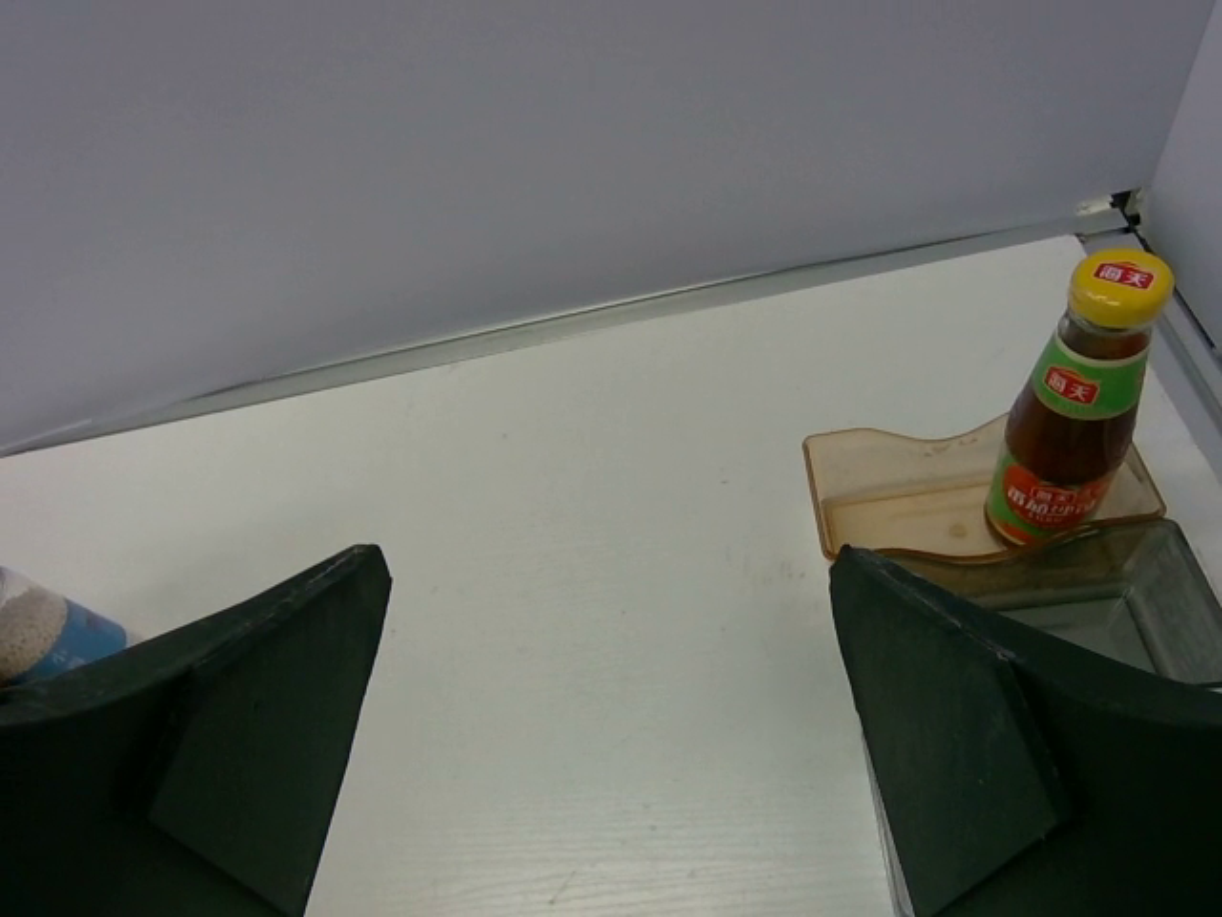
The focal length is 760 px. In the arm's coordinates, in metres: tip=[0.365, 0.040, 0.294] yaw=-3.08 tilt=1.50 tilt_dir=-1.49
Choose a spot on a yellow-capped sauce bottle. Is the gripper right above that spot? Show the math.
Yellow-capped sauce bottle: at (1072, 421)
Going straight down, the gripper lands at: (768, 832)
Gap right in the image ≈ 0.160 m
Gap up in the image ≈ 0.131 m
Image right, in the arm's axes = (cos(yaw), sin(yaw)) = (cos(-3.08), sin(-3.08)) = (-0.998, -0.062)
Image up, in the arm's axes = (-sin(yaw), cos(yaw)) = (0.062, -0.998)
Move = gap right * image right + gap up * image up = 0.160 * (-0.998, -0.062) + 0.131 * (0.062, -0.998) = (-0.152, -0.141) m
New position = tip + move = (0.365, 0.040) + (-0.152, -0.141) = (0.213, -0.101) m
Length of the move = sqrt((-0.152)^2 + (-0.141)^2) = 0.207 m
Lined up (within 0.02 m)? 0.207 >= 0.02, so no
